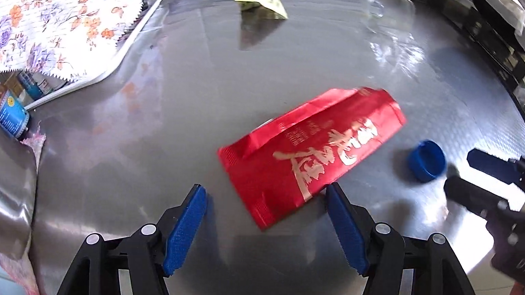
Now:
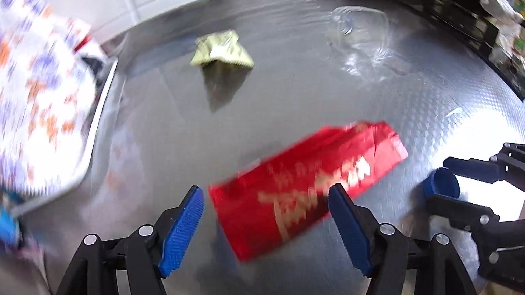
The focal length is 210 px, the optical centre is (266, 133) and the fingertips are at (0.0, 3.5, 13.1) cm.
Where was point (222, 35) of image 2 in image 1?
out of view
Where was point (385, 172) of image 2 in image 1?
[390, 135]
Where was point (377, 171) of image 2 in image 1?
[383, 133]
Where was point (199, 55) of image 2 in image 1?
out of view
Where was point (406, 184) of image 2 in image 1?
[403, 148]
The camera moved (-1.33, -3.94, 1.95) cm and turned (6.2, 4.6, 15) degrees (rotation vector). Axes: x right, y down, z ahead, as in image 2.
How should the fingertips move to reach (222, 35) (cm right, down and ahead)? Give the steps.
Same point in image 1: out of view, so can't triangulate
Depth by eye: about 22.0 cm
Right of the camera: about -5.1 cm
Down from the camera: about -11.3 cm
Offset = (right, down, depth) - fingertips = (-5.1, -11.3, 22.0) - (0.0, 3.5, 13.1) = (-5.1, -14.8, 8.9) cm
Is that point where the fingertips would close? no
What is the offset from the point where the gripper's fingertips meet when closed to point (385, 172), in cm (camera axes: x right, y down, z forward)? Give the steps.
Same point in image 1: (390, 135)
Lens distortion: too large to triangulate
Depth by eye: about 13.1 cm
Right of the camera: about 8.6 cm
Down from the camera: about 2.8 cm
Offset = (right, down, depth) - fingertips = (8.6, 2.8, 13.1) - (0.0, 3.5, 13.1) = (8.6, -0.7, 0.0) cm
Is that point where the fingertips would close? no
